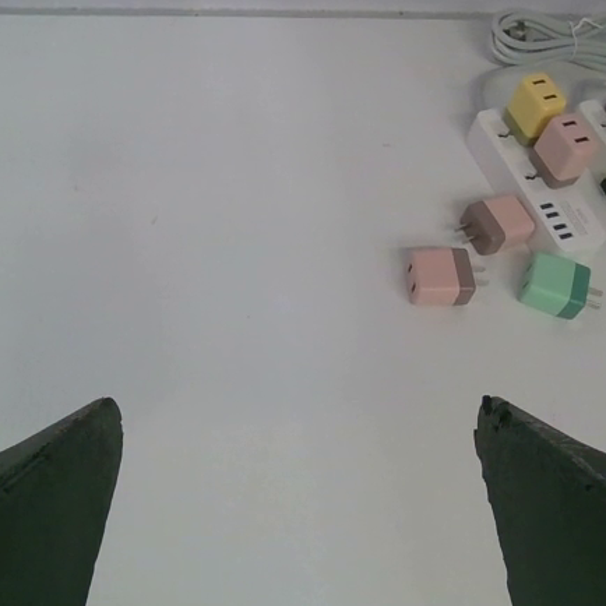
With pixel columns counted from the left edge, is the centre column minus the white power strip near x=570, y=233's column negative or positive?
negative
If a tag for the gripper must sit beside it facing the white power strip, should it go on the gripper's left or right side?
right
